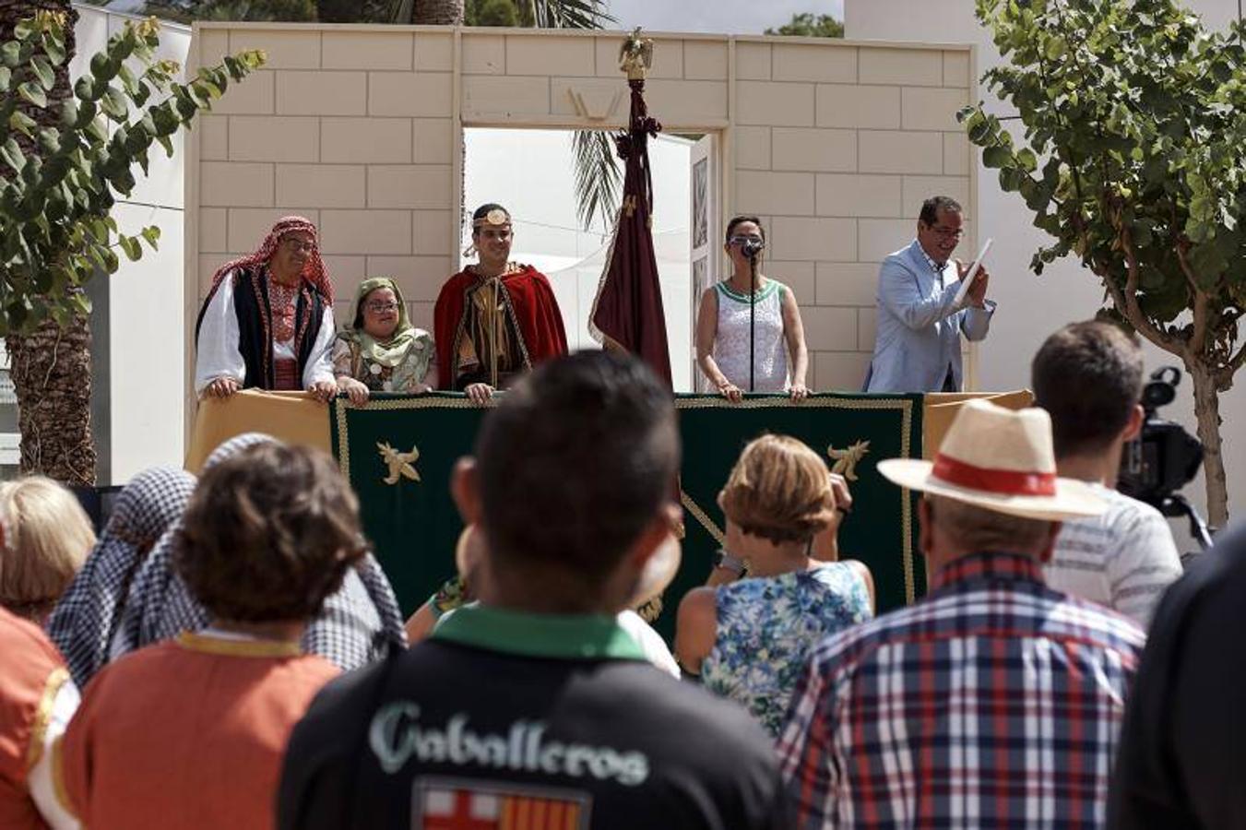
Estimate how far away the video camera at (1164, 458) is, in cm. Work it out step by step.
Endpoints: (1181, 371), (1197, 544)
Actual size ≈ 35.0 cm
Size in the image = √((1197 − 1181)² + (544 − 371)²) = 174 px
Focal length ≈ 3240 px
Depth = focal length × actual size / size in the image = 3240 × 35.0 / 174 = 651.7 cm
